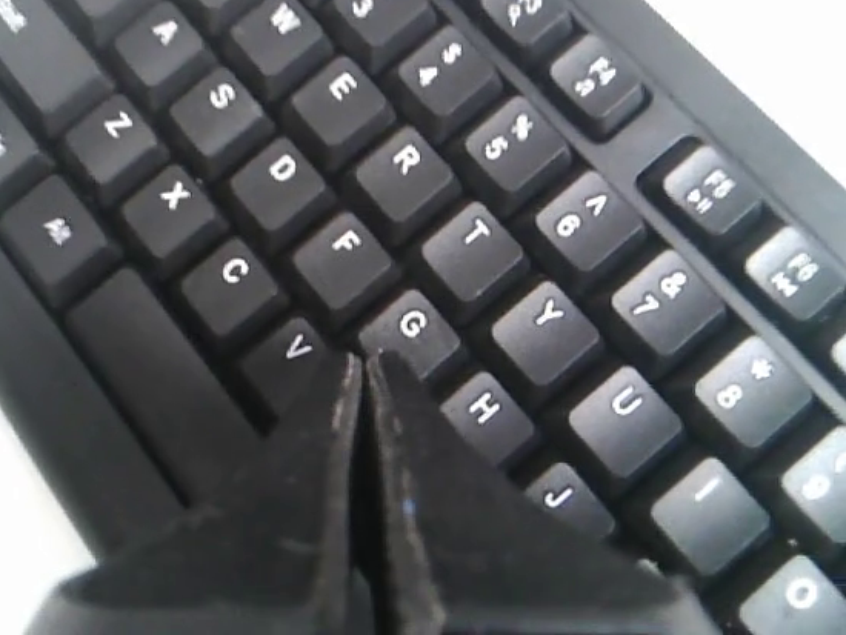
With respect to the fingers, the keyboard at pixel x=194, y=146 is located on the left.
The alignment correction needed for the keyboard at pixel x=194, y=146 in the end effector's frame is 31 mm left and 39 mm up.
